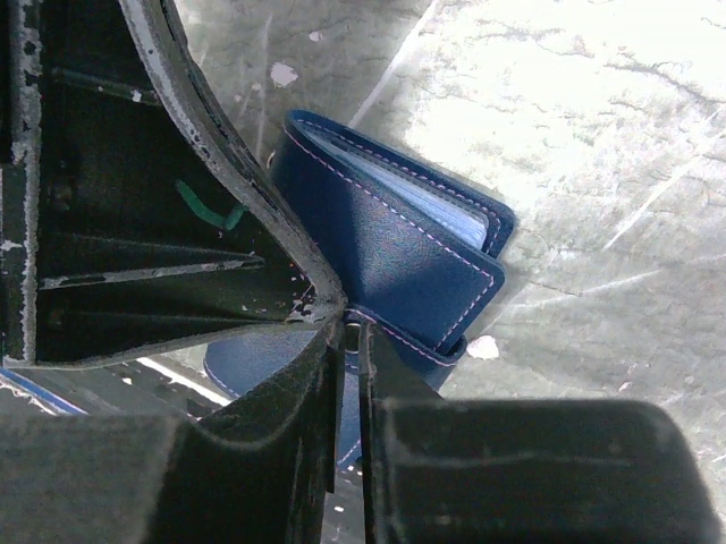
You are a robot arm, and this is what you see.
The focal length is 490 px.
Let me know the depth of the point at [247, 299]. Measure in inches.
~5.1 in
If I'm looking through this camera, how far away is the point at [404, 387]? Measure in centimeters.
~9.0 cm
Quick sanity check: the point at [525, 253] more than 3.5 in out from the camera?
yes
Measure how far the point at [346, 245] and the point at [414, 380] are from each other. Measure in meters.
~0.059 m
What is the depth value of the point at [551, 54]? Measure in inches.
~4.8 in
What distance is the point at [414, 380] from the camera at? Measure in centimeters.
~9.4 cm
